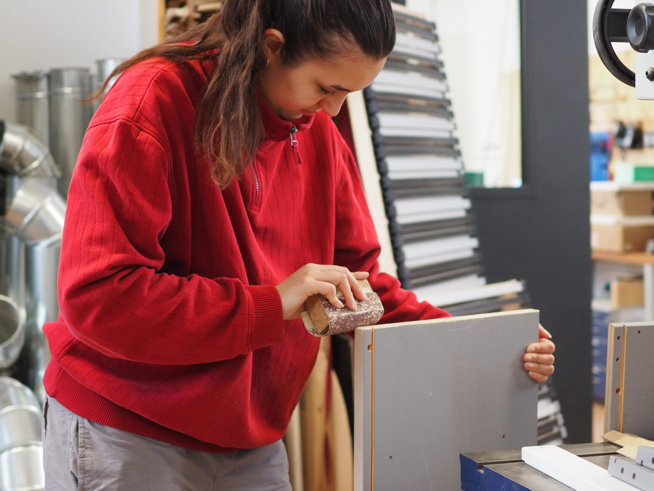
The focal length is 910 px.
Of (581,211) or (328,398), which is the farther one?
(581,211)

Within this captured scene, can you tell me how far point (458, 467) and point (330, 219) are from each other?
1.49 ft

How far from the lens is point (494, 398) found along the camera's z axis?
4.77ft

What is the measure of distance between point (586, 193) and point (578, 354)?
2.01 ft

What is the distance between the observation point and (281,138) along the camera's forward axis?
1.43 metres

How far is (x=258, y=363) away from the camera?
1.43m

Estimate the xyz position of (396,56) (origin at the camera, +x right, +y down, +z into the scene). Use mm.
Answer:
(210, -566, 2715)

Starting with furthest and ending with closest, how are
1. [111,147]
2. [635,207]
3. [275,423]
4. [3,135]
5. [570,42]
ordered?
[635,207] → [570,42] → [3,135] → [275,423] → [111,147]

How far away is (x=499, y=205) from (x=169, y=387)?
2.25 meters

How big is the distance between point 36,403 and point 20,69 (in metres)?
1.09

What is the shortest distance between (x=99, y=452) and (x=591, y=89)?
16.7 feet

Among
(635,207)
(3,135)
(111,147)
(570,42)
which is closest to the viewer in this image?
(111,147)

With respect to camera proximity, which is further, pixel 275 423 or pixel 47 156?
pixel 47 156

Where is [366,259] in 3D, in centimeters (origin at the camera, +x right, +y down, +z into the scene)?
(7, 3, 164)

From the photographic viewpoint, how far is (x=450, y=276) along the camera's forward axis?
2.72m

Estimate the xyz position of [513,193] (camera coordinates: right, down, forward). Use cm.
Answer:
(69, -19, 335)

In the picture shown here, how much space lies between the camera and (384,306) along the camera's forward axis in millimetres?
1581

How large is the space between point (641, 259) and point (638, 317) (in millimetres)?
534

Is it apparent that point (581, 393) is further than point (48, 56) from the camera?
Yes

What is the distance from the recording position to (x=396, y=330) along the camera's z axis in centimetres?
135

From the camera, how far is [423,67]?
281cm

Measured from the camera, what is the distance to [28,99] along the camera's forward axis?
9.05ft

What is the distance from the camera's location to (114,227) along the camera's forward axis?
117 centimetres
